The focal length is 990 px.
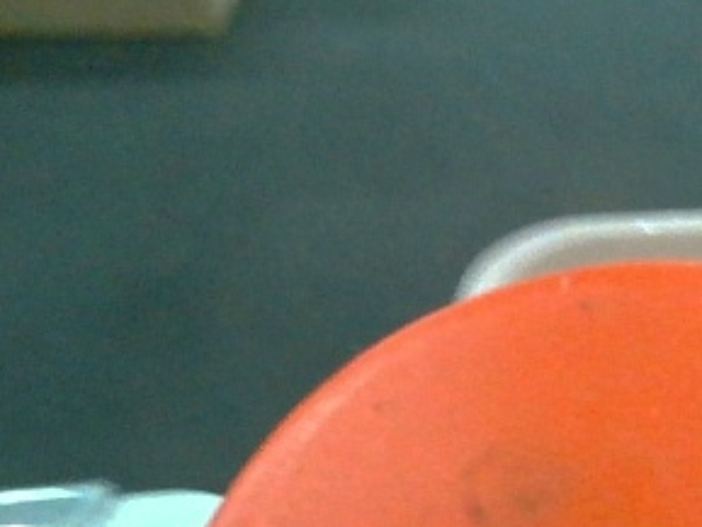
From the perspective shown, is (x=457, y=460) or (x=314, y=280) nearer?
(x=457, y=460)

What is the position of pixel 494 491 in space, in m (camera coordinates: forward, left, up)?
(0.068, -0.010, -0.016)

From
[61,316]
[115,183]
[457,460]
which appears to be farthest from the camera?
[115,183]

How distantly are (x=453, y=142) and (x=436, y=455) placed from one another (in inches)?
29.87

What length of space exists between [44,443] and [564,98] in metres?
0.555

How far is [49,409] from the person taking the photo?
0.547 meters

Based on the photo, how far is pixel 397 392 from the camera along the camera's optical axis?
0.252 feet

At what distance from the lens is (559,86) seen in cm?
90.7

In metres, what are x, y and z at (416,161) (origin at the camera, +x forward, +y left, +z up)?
(0.788, -0.053, 0.079)

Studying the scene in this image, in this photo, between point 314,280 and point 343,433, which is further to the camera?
point 314,280

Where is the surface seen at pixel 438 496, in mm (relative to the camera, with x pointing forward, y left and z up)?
(69, -6, -17)

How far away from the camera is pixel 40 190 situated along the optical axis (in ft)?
2.523

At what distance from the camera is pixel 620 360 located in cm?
7.6

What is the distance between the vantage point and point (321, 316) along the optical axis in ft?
1.994

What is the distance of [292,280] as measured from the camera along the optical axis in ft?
2.111

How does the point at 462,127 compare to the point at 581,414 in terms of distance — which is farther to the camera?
the point at 462,127

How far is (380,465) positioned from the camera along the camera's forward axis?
0.072 m

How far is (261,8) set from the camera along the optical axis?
3.697ft

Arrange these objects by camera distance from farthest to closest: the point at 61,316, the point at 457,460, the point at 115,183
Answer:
the point at 115,183 > the point at 61,316 > the point at 457,460

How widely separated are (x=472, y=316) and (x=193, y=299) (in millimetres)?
558

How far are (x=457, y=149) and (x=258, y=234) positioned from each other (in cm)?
19.6

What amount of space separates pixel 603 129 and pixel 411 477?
0.792 m

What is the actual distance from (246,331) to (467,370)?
0.527m
